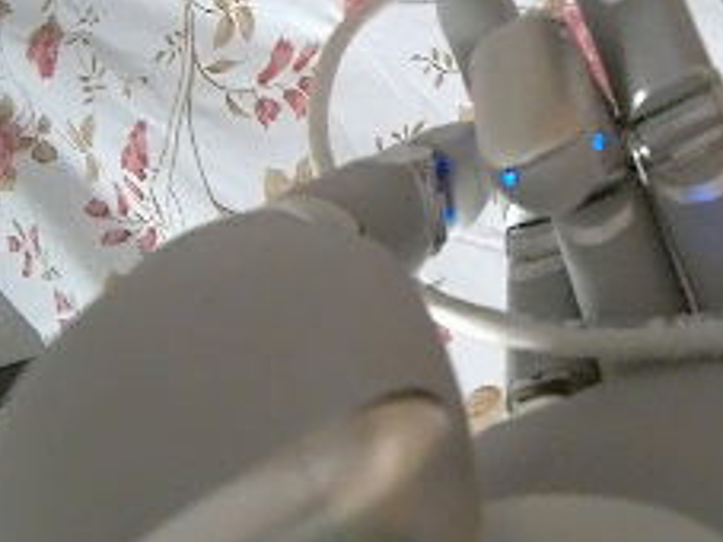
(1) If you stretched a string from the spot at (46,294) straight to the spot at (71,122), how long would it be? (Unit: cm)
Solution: 11.9 cm
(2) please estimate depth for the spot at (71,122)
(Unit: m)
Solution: 0.552 m
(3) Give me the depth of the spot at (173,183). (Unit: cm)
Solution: 49.6 cm
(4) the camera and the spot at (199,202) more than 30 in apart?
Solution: No
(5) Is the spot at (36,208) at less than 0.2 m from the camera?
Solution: No
